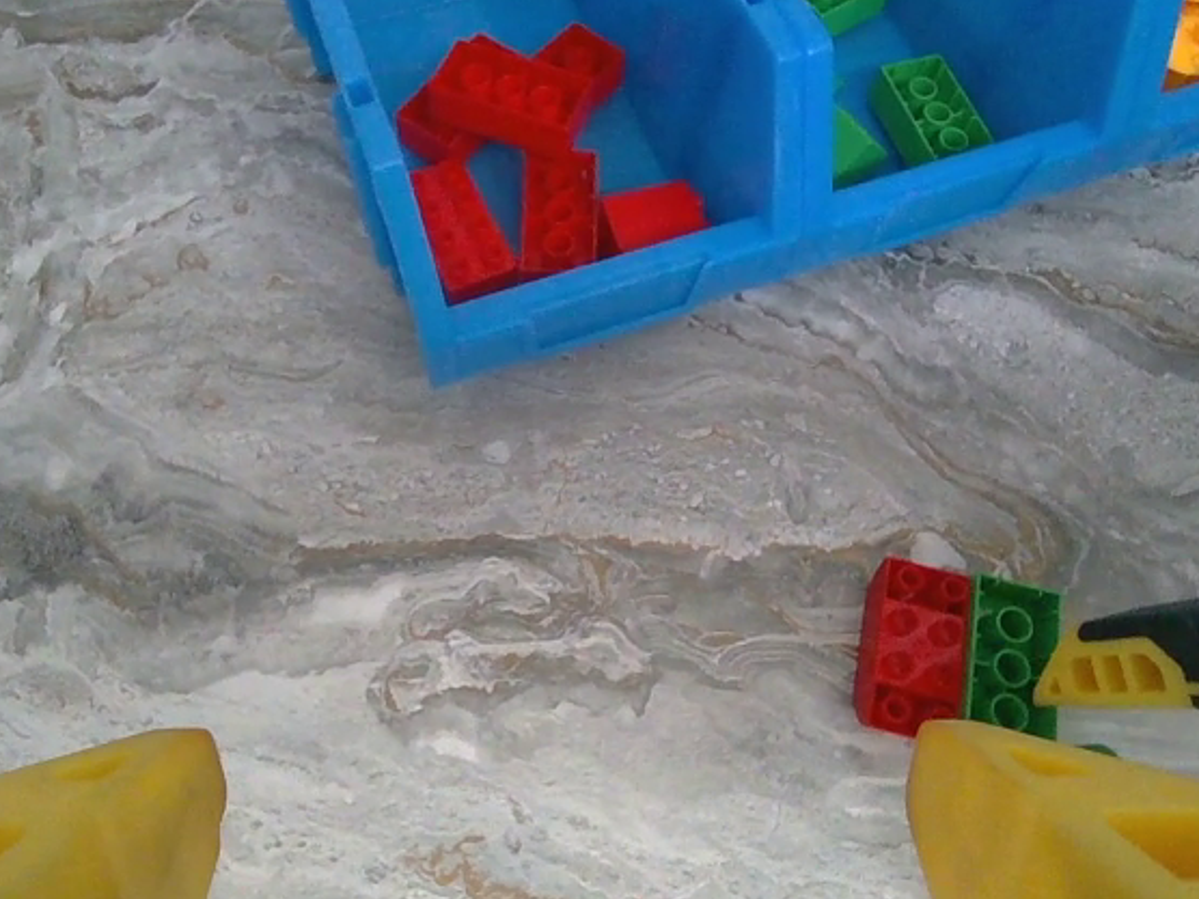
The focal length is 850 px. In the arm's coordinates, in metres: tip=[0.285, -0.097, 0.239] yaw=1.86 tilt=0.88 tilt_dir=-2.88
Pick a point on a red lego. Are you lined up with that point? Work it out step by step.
Red lego: at (915, 637)
Where the gripper would land if lowered straight down: (538, 824)
Offset right in the image ≈ 0.135 m
Offset up in the image ≈ 0.062 m
Image right, in the arm's axes = (cos(yaw), sin(yaw)) = (cos(1.86), sin(1.86)) = (-0.285, 0.958)
Image up, in the arm's axes = (-sin(yaw), cos(yaw)) = (-0.958, -0.285)
Move = offset right × image right + offset up × image up = 0.135 × (-0.285, 0.958) + 0.062 × (-0.958, -0.285) = (-0.098, 0.112) m
Target = tip + move = (0.285, -0.097) + (-0.098, 0.112) = (0.187, 0.015) m
Length of the move = √((-0.098)² + 0.112²) = 0.149 m
Lined up (within 0.02 m)? 0.149 ≥ 0.02, so no
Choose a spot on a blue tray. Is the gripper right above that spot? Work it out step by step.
Blue tray: at (1053, 29)
Where the gripper would land if lowered straight down: (538, 824)
Offset right in the image ≈ 0.207 m
Offset up in the image ≈ 0.296 m
Image right, in the arm's axes = (cos(yaw), sin(yaw)) = (cos(1.86), sin(1.86)) = (-0.285, 0.958)
Image up, in the arm's axes = (-sin(yaw), cos(yaw)) = (-0.958, -0.285)
Move = offset right × image right + offset up × image up = 0.207 × (-0.285, 0.958) + 0.296 × (-0.958, -0.285) = (-0.343, 0.114) m
Target = tip + move = (0.285, -0.097) + (-0.343, 0.114) = (-0.058, 0.017) m
Length of the move = √((-0.343)² + 0.114²) = 0.361 m
Lined up (within 0.02 m)? 0.361 ≥ 0.02, so no
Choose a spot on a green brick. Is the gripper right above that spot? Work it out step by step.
Green brick: at (919, 100)
Where the gripper would land if lowered straight down: (538, 824)
Offset right in the image ≈ 0.174 m
Offset up in the image ≈ 0.307 m
Image right, in the arm's axes = (cos(yaw), sin(yaw)) = (cos(1.86), sin(1.86)) = (-0.285, 0.958)
Image up, in the arm's axes = (-sin(yaw), cos(yaw)) = (-0.958, -0.285)
Move = offset right × image right + offset up × image up = 0.174 × (-0.285, 0.958) + 0.307 × (-0.958, -0.285) = (-0.344, 0.079) m
Target = tip + move = (0.285, -0.097) + (-0.344, 0.079) = (-0.059, -0.018) m
Length of the move = √((-0.344)² + 0.079²) = 0.353 m
Lined up (within 0.02 m)? 0.353 ≥ 0.02, so no
